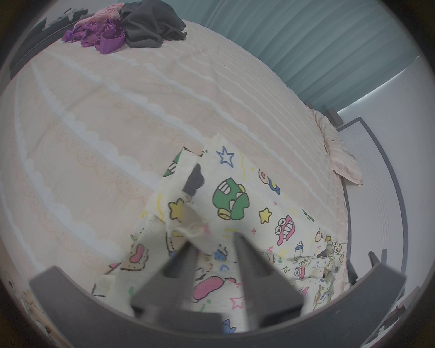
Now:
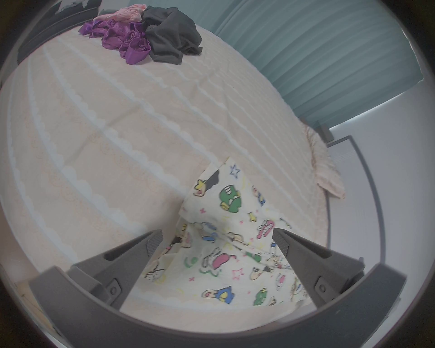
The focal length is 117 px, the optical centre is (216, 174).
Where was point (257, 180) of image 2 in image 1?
[264, 162]
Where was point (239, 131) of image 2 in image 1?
[233, 104]
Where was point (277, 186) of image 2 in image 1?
[291, 171]
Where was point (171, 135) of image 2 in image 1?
[135, 109]
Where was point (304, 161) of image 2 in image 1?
[316, 145]
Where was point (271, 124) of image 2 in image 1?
[275, 103]
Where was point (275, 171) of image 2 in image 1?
[286, 152]
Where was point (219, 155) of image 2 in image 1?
[204, 129]
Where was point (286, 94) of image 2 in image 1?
[288, 79]
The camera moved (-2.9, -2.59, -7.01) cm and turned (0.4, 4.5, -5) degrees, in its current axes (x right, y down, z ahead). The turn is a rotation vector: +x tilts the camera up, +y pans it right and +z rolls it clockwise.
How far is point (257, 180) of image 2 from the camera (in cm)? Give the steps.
In image 1: (264, 162)
Lens distortion: small
Without the rotation = (264, 162) rotated by (-0.4, -4.5, 5) degrees = (254, 167)
Parallax in y = 167 - 180 = -13 px
Pixels from centre = 167 - 174 = -7 px
Depth = (focal length × move down - pixels from centre × move ahead) / parallax = (117 × (-2.59) - (-7) × (-7.01)) / (-13) = (-303.03 - 49.07) / (-13) = -352.1 / (-13) = 27.1 cm
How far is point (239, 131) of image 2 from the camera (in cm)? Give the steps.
In image 1: (233, 104)
Lens distortion: too large to triangulate
Estimated depth ≈ 28.4 cm
